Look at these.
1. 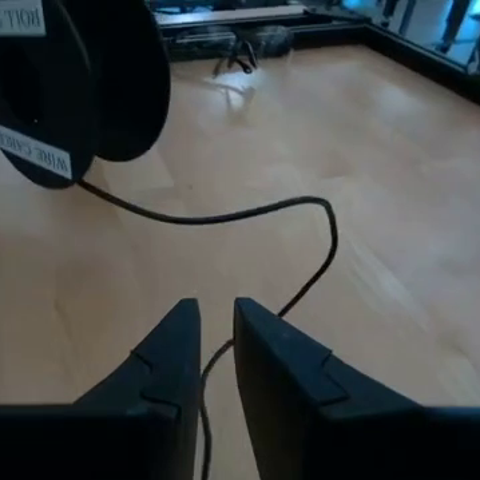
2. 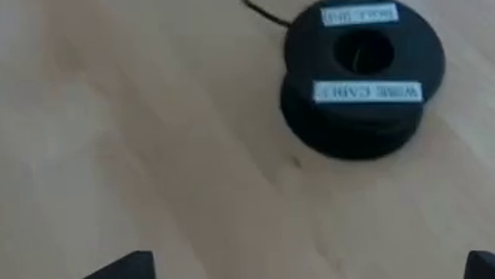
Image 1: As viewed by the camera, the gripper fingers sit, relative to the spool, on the right.
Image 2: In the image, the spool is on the right.
